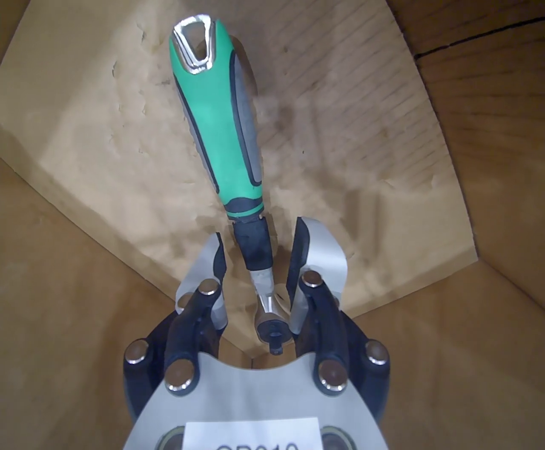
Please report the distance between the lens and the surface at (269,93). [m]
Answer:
Around 0.104 m
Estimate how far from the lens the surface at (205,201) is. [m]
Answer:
Around 0.136 m
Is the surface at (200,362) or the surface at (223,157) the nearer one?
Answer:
The surface at (200,362)
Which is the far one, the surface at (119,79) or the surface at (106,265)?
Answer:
The surface at (106,265)
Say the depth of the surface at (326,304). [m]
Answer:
Around 0.077 m
